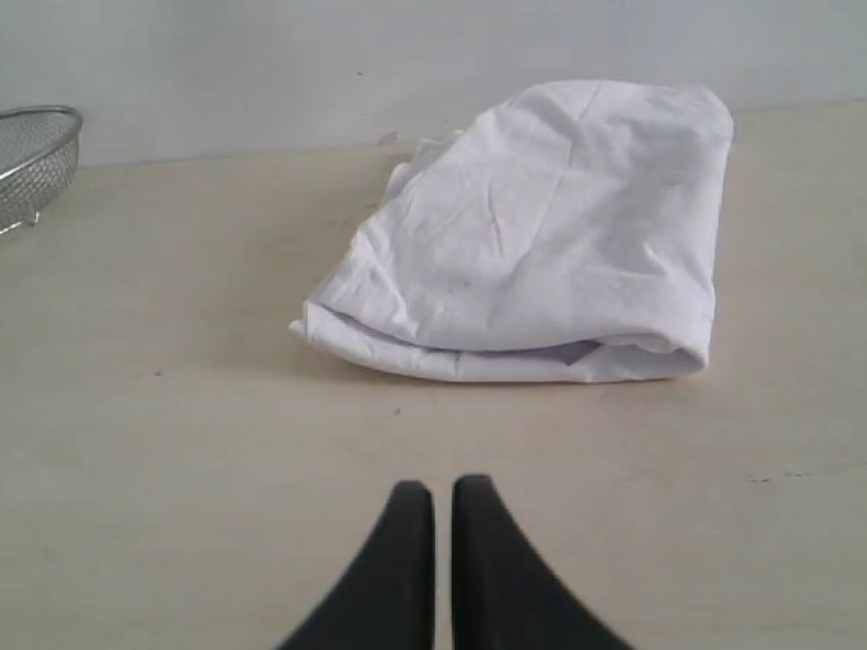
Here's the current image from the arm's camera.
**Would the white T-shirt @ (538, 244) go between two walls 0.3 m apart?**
Yes.

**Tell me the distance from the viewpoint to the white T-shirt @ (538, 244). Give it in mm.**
I'd estimate 433 mm.

